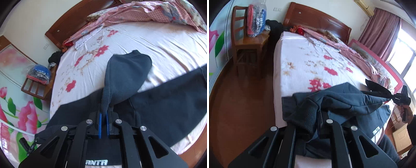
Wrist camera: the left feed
1. Find the difference in distance from the camera, pixel (x=84, y=82) versus pixel (x=74, y=119). Report lengths in inches. Round it.
It's 4 inches deeper.
2. Find the difference in distance from the camera, pixel (x=46, y=80) versus the pants at (x=162, y=103). Report lengths in inches. Round it.
It's 36 inches deeper.
3. Find the difference in distance from the camera, pixel (x=165, y=66) versus pixel (x=162, y=139). Report lengths in inches. Round it.
It's 3 inches deeper.
4. Estimate how far pixel (x=138, y=78) lies from the pants at (x=162, y=103) in the physical scene. Report lengths in inches. Round it.
Straight line: 4 inches.
5. From the camera, how far is pixel (x=167, y=110), in inches? Round it.
I'd estimate 6 inches.
6. What's the distance between pixel (x=162, y=139) and pixel (x=167, y=110), in inches? Round it.
The distance is about 3 inches.
